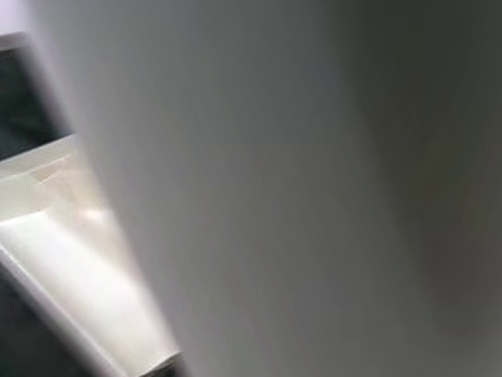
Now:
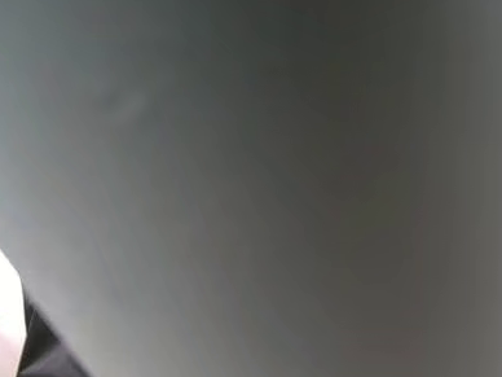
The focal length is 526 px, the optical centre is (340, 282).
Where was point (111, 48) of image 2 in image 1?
out of view
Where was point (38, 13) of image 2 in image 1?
out of view
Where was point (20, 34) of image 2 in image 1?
out of view
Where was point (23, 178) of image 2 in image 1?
out of view
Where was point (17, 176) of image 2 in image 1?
out of view
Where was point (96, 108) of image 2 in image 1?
out of view
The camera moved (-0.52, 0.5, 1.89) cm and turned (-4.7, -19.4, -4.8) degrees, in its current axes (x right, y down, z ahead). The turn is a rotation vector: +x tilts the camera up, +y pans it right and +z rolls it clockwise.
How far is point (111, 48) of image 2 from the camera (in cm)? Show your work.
Same point in image 1: out of view, so can't triangulate
Estimated depth ≈ 3.8 cm
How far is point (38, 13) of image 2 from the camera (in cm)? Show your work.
Same point in image 1: out of view, so can't triangulate
Estimated depth ≈ 3.6 cm
